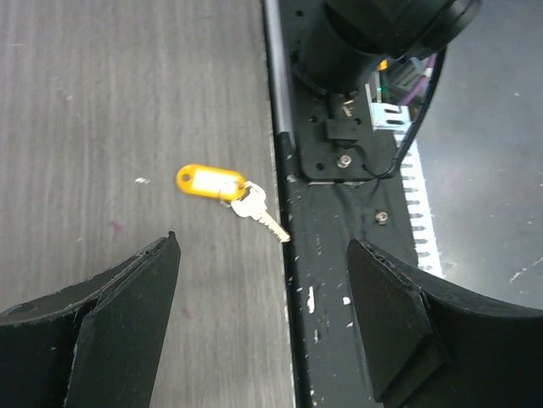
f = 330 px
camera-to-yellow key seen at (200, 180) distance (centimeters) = 23
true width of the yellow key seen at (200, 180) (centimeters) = 2
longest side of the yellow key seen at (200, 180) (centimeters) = 5
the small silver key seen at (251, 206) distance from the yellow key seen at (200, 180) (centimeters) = 4
